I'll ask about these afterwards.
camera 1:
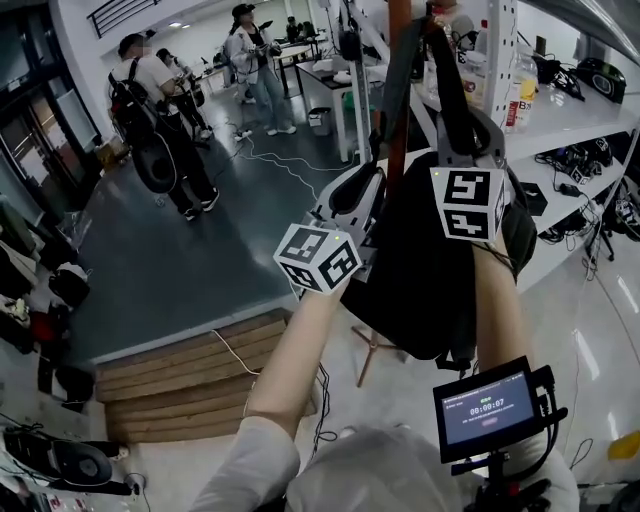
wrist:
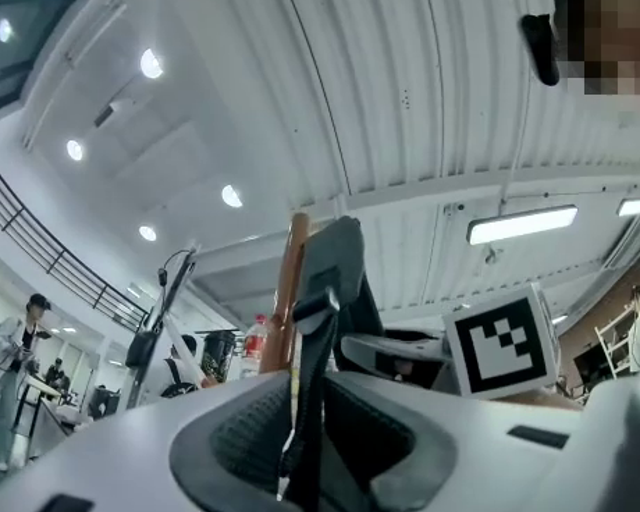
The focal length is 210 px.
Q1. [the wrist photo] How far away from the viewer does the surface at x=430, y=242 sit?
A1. 1.97 m

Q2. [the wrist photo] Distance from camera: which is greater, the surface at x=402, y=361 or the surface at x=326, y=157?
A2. the surface at x=326, y=157

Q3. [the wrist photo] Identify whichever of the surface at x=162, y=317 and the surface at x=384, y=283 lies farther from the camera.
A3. the surface at x=384, y=283

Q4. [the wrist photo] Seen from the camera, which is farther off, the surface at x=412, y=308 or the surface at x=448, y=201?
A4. the surface at x=412, y=308

